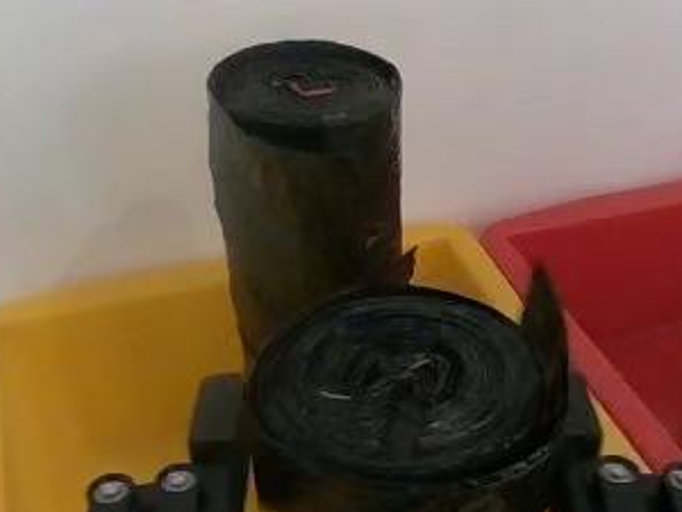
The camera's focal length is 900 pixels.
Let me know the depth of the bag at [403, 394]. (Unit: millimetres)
155 mm.

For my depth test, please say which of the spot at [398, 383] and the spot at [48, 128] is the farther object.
The spot at [48, 128].

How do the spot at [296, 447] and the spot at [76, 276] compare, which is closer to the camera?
The spot at [296, 447].

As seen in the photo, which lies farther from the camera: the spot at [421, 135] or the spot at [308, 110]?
The spot at [421, 135].

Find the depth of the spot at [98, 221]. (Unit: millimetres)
314 mm.

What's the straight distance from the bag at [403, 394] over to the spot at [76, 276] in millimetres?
195 mm.

